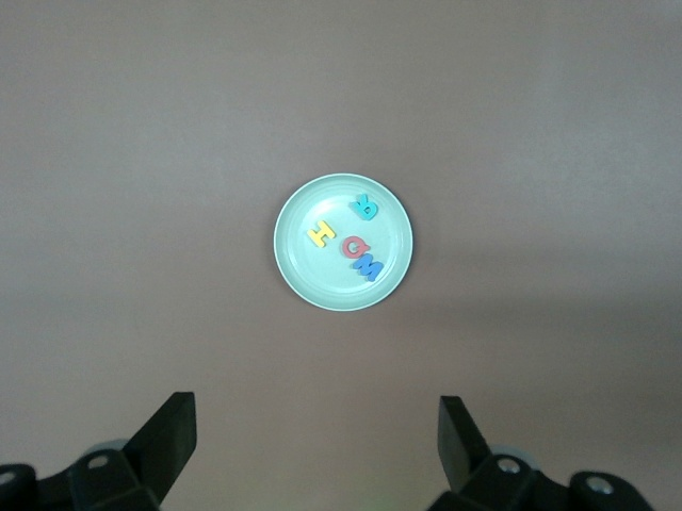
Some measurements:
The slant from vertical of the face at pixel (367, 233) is 89 deg.
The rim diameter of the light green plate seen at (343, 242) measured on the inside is 7.4 in.
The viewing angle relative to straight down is 8 deg.
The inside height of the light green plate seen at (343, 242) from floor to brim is 0.8 in.
